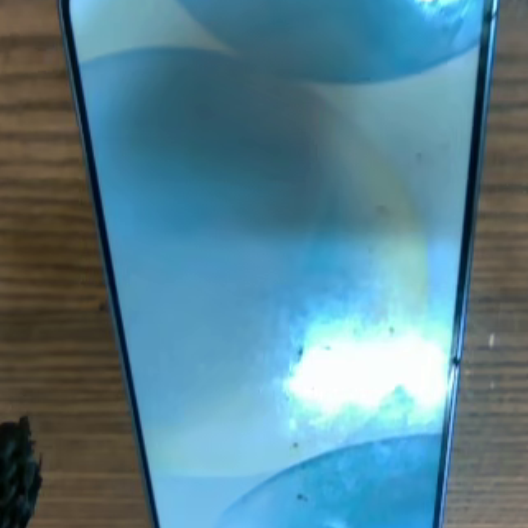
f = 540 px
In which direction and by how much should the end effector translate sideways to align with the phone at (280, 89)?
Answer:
Left 0.001 metres.
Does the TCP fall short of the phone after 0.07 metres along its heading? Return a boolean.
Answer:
False
